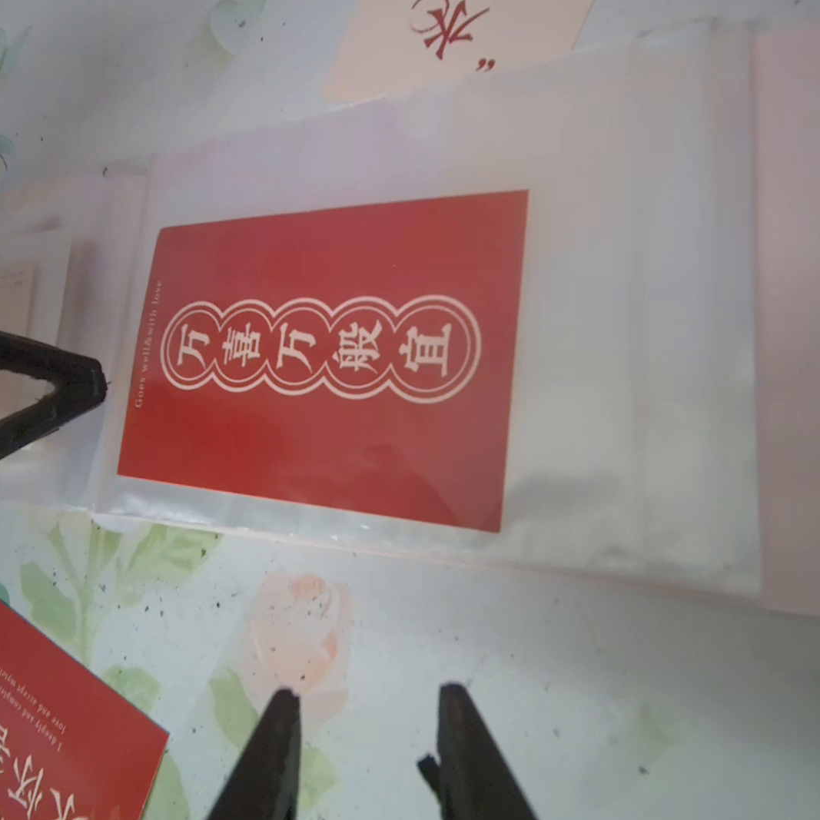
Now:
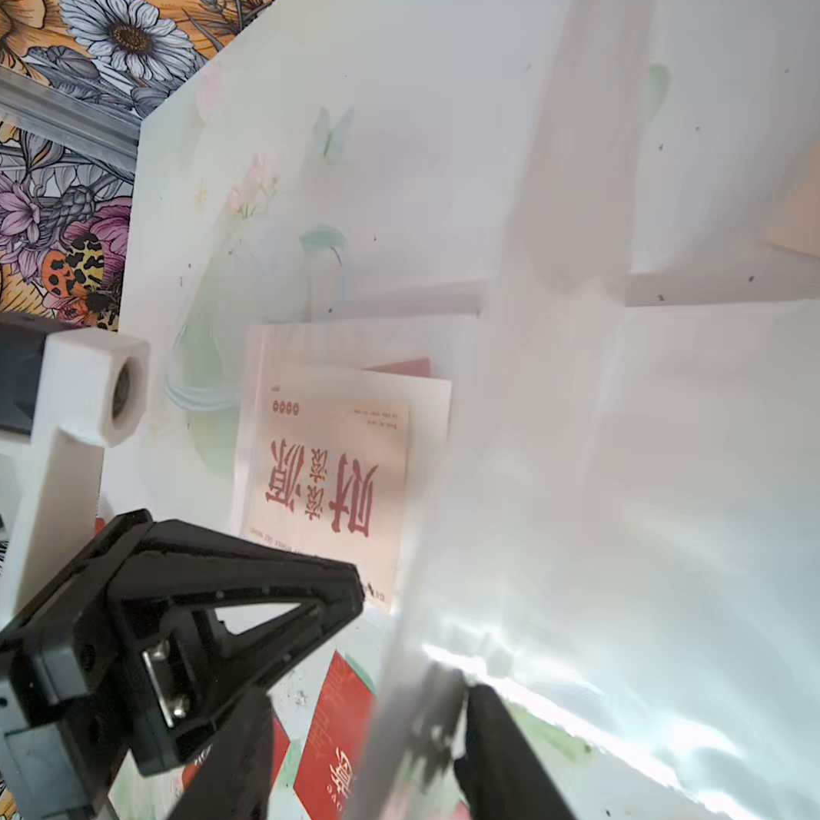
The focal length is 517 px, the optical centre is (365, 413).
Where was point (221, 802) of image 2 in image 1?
on the gripper
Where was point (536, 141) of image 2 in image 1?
[179, 41]
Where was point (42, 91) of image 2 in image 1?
out of view
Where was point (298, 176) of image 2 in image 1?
out of view
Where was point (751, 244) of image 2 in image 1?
[313, 98]
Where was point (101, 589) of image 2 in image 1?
moved
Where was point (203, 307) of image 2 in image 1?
out of view
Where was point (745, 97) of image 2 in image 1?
[311, 1]
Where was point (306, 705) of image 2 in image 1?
out of view
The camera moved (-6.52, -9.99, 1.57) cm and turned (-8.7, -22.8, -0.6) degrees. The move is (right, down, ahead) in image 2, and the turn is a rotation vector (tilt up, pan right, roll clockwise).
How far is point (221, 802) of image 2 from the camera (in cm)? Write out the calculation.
Match in image 1: it moves with the camera, so can't triangulate
Depth ≈ 6.8 cm
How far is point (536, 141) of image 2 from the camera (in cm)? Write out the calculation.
Match in image 1: (179, 41)
Lens distortion: small, but non-square pixels can throw off triangulation
Depth ≈ 22.8 cm
